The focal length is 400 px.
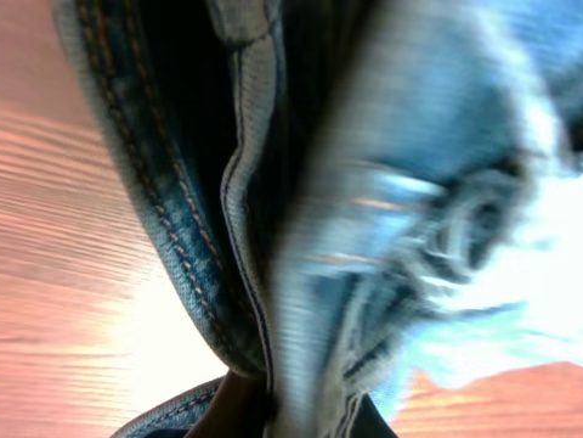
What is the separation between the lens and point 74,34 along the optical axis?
7.96 inches

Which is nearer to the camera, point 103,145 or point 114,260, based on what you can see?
point 103,145

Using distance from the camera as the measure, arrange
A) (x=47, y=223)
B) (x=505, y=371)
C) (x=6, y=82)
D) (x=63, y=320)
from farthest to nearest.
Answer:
1. (x=505, y=371)
2. (x=63, y=320)
3. (x=47, y=223)
4. (x=6, y=82)

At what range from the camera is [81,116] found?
0.739 feet

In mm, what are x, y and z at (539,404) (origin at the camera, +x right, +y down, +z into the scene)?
(251, 187, 391)

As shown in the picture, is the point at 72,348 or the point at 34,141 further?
the point at 72,348

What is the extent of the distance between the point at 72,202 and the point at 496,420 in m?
0.429

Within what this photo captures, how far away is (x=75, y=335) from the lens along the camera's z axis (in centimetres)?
28.4

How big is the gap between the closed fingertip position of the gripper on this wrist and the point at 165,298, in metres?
0.208

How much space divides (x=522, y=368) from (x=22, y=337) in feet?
1.378

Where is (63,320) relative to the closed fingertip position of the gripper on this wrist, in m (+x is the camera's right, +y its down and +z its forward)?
(-0.161, 0.038, 0.183)

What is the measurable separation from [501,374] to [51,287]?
38.3 centimetres

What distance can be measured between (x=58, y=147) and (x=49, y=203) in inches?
1.45

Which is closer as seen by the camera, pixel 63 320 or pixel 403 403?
pixel 63 320

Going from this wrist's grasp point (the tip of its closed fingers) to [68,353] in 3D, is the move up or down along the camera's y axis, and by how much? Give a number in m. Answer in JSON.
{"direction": "down", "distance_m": 0.065}

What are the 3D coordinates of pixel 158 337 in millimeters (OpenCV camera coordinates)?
(-99, 88, 294)

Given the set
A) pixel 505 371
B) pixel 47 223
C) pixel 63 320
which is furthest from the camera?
pixel 505 371

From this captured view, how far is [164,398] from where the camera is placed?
319 millimetres

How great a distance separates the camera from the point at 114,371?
0.991 ft

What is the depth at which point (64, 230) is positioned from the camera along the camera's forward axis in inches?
9.89

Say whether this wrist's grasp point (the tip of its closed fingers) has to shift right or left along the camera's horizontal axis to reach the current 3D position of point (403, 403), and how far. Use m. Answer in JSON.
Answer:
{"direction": "right", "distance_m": 0.103}

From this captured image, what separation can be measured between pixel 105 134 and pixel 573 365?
0.449 m

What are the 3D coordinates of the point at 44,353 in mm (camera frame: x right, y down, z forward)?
(-180, 98, 287)

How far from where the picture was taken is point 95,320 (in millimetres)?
281

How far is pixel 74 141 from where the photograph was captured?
0.755 ft

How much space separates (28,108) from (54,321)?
0.146m

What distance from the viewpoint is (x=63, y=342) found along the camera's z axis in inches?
11.23
